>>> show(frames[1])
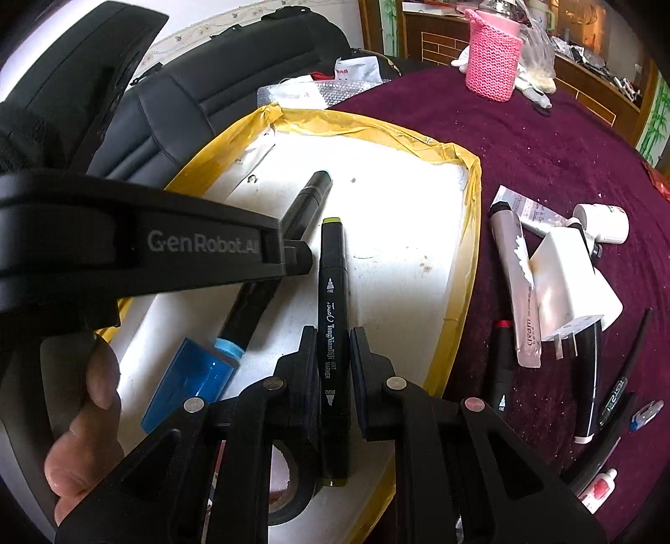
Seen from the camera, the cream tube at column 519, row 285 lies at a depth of 0.121 metres.
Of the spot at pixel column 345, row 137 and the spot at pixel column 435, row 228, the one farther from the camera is the spot at pixel column 345, row 137.
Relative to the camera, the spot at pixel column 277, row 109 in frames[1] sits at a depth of 0.184 metres.
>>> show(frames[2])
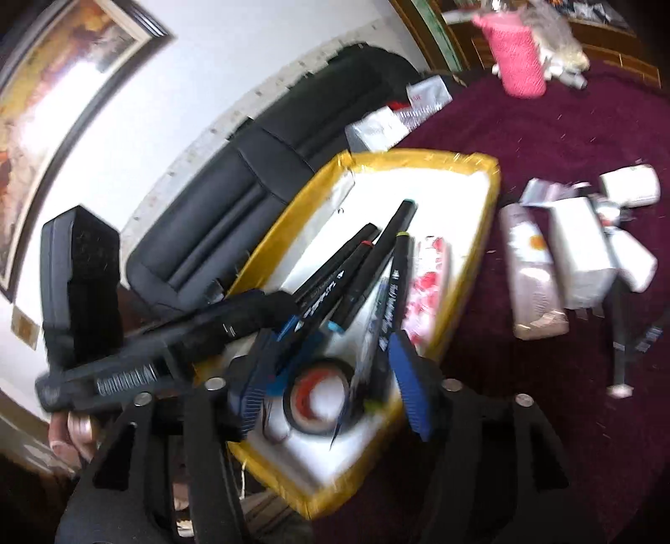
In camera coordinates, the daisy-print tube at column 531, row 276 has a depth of 0.134 metres.
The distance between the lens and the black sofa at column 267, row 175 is 0.990 metres.
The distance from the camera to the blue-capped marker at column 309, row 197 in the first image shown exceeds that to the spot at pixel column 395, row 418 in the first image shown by 0.100 metres.
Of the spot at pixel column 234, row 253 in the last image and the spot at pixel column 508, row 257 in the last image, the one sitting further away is the spot at pixel column 234, row 253 in the last image.
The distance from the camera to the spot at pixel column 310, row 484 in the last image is 0.128 metres.
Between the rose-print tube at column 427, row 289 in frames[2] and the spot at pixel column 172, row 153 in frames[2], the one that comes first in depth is the rose-print tube at column 427, row 289 in frames[2].
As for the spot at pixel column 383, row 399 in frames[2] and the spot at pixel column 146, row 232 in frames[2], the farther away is the spot at pixel column 146, row 232 in frames[2].
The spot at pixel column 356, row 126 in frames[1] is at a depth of 0.176 metres.
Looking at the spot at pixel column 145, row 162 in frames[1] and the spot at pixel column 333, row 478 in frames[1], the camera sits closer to the spot at pixel column 333, row 478 in frames[1].
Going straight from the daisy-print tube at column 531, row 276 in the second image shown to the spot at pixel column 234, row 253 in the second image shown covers 1.038 metres.
